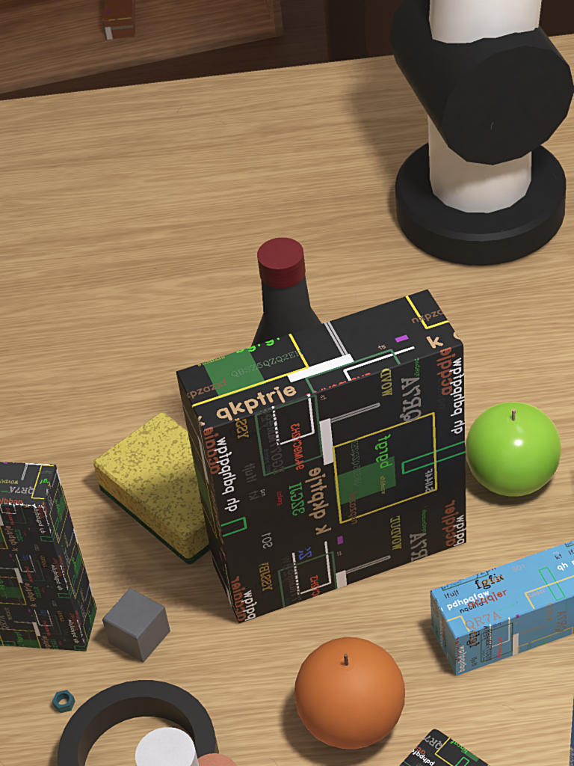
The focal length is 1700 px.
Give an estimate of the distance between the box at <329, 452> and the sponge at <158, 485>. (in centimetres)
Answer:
Best guess: 18.7 centimeters.
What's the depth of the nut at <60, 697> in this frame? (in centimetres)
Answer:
About 114.6 centimeters.
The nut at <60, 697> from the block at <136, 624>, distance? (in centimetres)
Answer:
It's about 7.0 centimeters.
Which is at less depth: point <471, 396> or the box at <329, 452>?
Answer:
The box at <329, 452> is closer to the camera.
